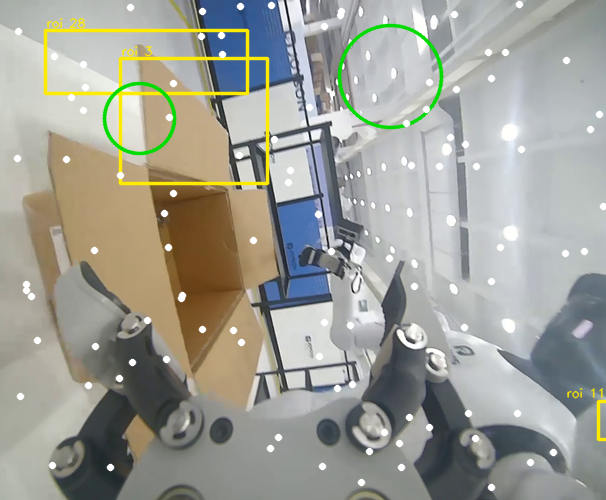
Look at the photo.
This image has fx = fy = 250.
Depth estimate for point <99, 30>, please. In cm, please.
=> 115cm
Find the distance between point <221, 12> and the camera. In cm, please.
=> 266cm
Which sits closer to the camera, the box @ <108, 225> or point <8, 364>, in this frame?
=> the box @ <108, 225>
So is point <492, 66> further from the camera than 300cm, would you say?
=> yes
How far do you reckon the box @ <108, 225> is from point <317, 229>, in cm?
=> 324cm
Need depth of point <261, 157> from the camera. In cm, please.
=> 121cm
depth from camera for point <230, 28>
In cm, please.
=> 271cm
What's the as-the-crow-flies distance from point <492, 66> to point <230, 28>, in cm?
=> 380cm
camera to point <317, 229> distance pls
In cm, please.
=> 338cm
